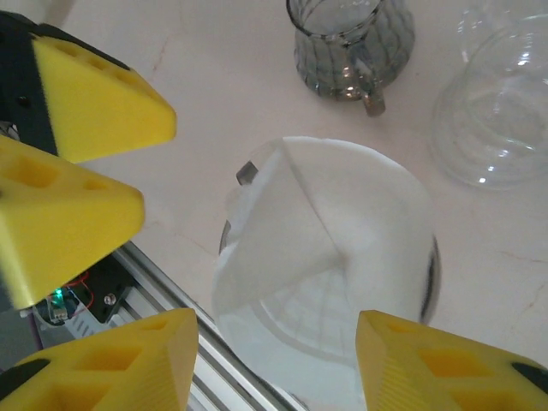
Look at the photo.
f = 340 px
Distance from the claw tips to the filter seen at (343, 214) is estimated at 0.090 meters.
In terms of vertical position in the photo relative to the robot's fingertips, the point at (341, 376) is further down.
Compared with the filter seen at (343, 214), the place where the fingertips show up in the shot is lower.
